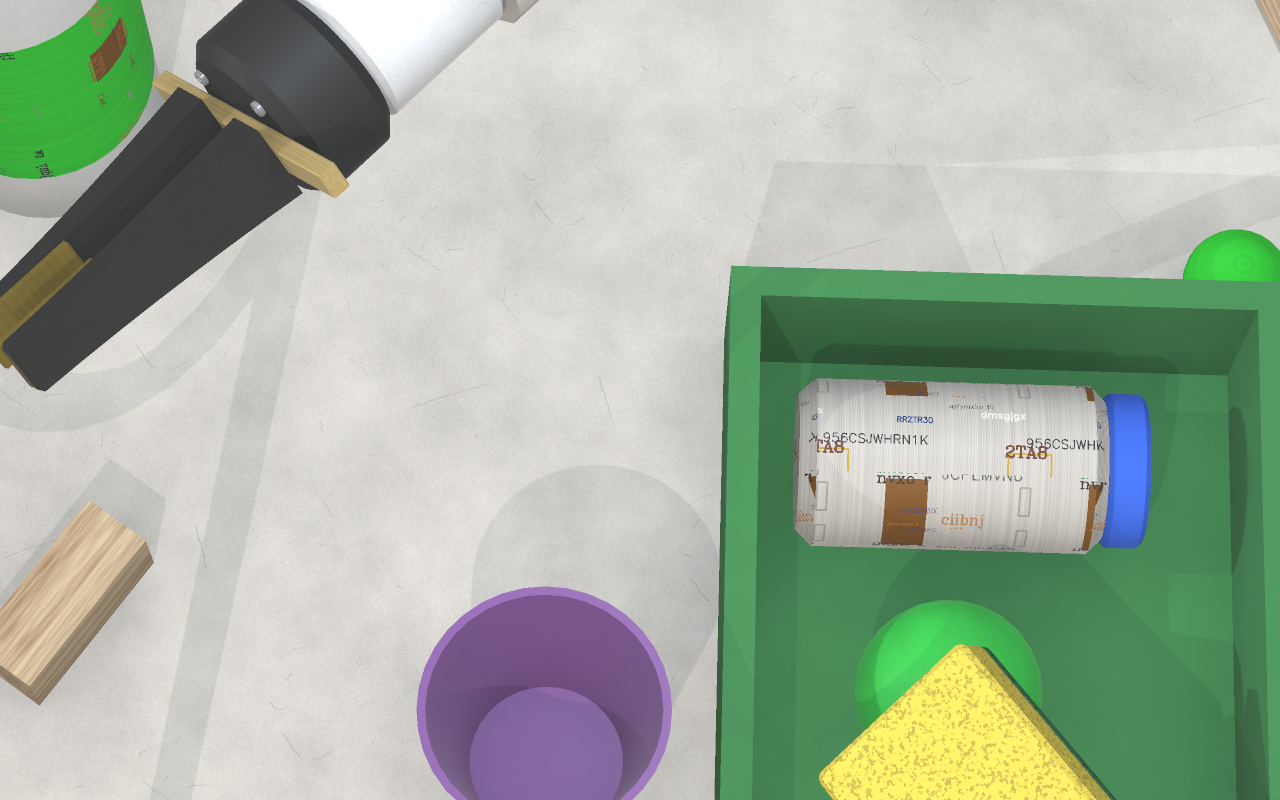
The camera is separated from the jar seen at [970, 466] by 1.43 m.
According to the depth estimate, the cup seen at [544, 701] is 1.46 m from the camera.
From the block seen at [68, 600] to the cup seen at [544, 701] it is 0.18 m.
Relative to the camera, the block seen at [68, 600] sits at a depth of 1.44 m.
